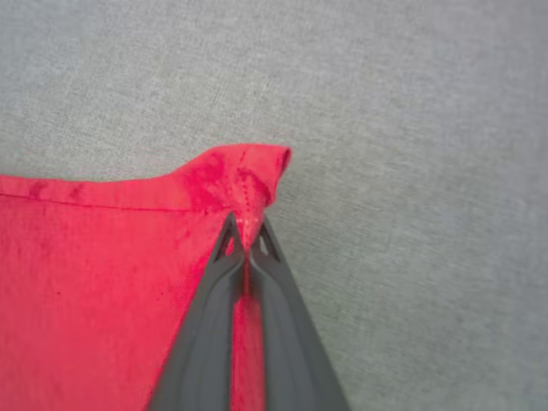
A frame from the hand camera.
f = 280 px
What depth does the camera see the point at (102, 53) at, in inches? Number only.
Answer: 6.7
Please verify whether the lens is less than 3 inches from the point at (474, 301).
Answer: no
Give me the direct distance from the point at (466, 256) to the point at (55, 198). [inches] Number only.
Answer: 9.2
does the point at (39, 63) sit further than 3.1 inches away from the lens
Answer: yes
